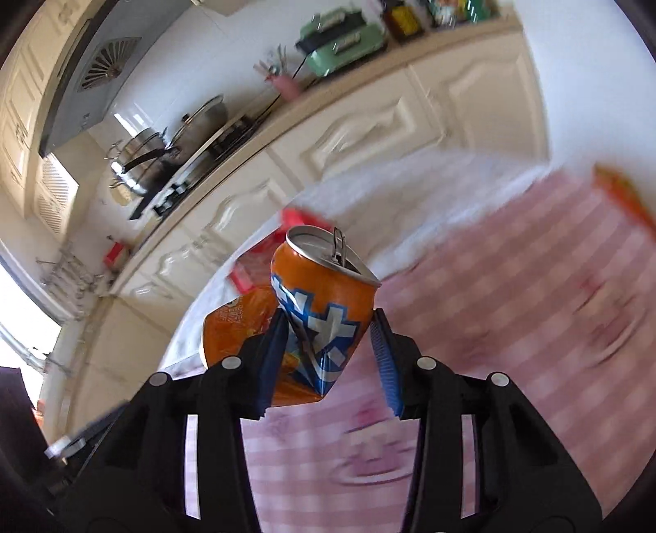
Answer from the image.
Which is farther out, the pink checked tablecloth at <513, 312> or the surface at <538, 179>? The surface at <538, 179>
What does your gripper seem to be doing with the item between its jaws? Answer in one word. Grasping
What's the range from the camera to the crushed orange soda can at <324, 304>? A rough figure will do. 4 inches
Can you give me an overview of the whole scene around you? I'm in a kitchen with cream-coloured cabinets, and the view is tilted. My black gripper jaws are around a dented orange can over a table with a pink and white checked cloth, with some red and orange items nearby. Behind the table, a counter holds a stove with metal pots, a green appliance and some bottles.
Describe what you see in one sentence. A crumpled orange and blue drink can is between the black jaws of my gripper, above a pink checked tablecloth in a kitchen.
